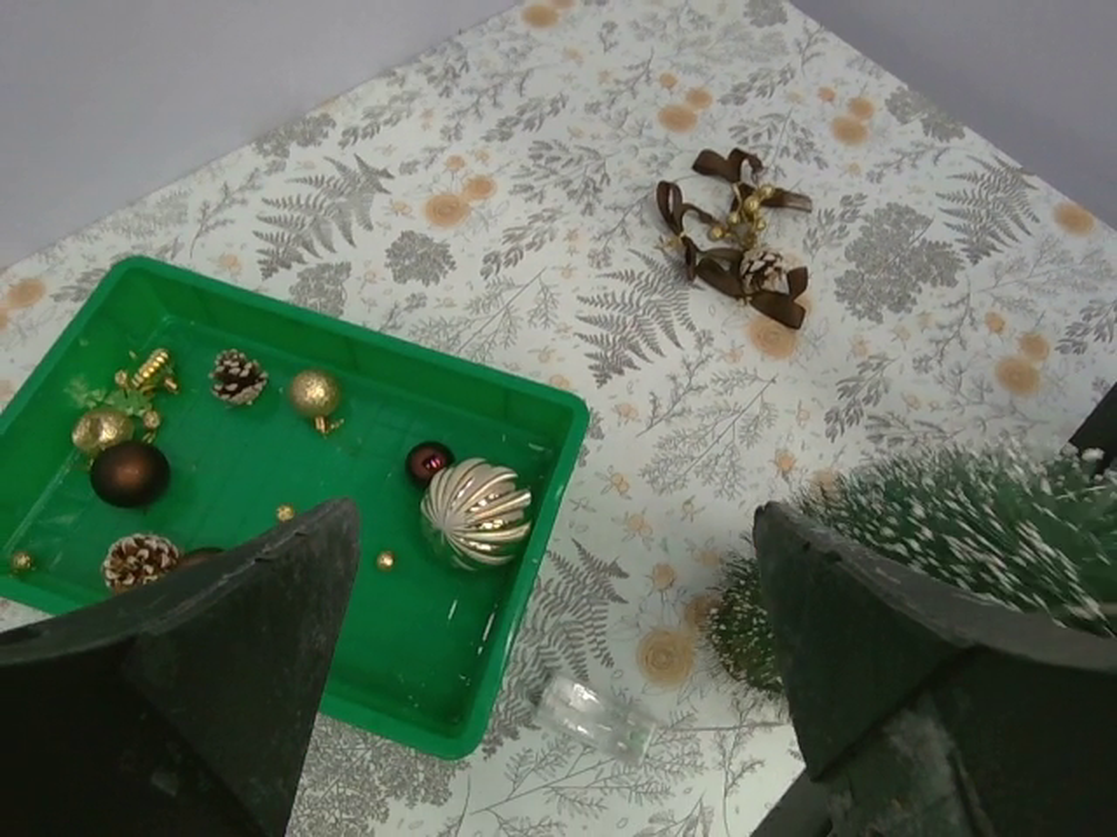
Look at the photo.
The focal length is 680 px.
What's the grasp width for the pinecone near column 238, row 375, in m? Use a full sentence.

For the pinecone near column 238, row 375, the width is 0.035 meters.

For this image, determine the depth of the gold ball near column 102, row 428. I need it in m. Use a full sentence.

The gold ball near column 102, row 428 sits 0.474 meters from the camera.

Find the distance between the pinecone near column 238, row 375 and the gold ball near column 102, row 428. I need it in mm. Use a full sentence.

The straight-line distance between the pinecone near column 238, row 375 and the gold ball near column 102, row 428 is 97 millimeters.

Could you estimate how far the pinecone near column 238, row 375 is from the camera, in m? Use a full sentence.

The depth of the pinecone near column 238, row 375 is 0.501 meters.

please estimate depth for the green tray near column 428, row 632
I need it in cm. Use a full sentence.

The green tray near column 428, row 632 lies at roughly 46.8 centimeters from the camera.

